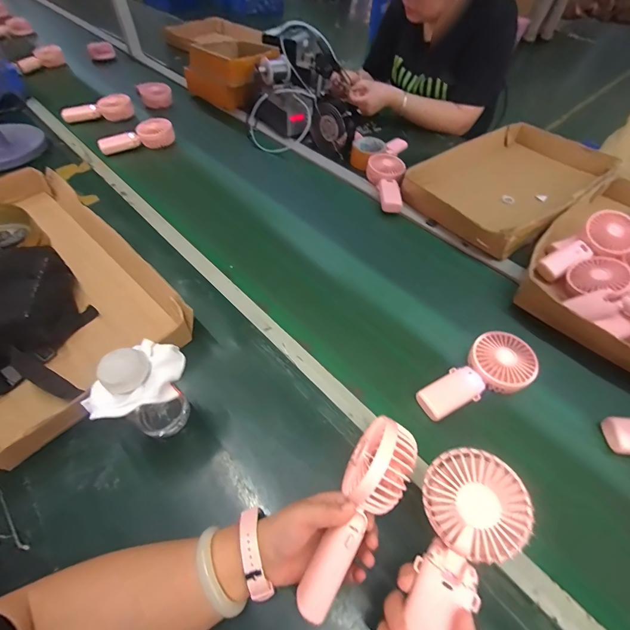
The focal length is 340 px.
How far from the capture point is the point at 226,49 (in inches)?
41.75

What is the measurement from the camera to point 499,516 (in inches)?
10.95

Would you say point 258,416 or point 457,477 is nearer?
point 457,477

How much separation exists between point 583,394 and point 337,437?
1.189 feet

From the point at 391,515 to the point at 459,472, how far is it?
5.77 inches

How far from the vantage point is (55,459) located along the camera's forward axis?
0.41 m

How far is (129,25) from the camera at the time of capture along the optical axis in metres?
1.26

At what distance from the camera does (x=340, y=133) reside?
0.86 metres

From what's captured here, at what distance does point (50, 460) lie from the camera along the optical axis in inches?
16.11

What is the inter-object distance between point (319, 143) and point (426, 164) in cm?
28.4

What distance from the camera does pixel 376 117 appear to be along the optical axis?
3.301 feet

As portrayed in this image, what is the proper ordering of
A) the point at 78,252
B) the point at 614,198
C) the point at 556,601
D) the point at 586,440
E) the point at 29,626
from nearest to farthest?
the point at 29,626 < the point at 556,601 < the point at 586,440 < the point at 78,252 < the point at 614,198

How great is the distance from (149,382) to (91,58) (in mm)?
1440

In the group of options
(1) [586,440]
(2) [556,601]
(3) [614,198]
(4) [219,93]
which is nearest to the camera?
(2) [556,601]

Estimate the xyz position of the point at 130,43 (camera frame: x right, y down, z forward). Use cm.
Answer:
(-71.7, -105.6, 130.6)

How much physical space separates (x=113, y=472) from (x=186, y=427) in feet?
0.30

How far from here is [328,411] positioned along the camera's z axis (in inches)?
18.21

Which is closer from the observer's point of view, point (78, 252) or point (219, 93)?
point (78, 252)

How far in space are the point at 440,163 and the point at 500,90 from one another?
0.51 metres

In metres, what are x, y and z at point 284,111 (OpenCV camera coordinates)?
(-0.084, -0.553, 0.915)

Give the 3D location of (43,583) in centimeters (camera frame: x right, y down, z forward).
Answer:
(-24.0, 23.8, 29.8)

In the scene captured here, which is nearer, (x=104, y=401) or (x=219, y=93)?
(x=104, y=401)

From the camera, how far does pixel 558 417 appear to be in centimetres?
50.1
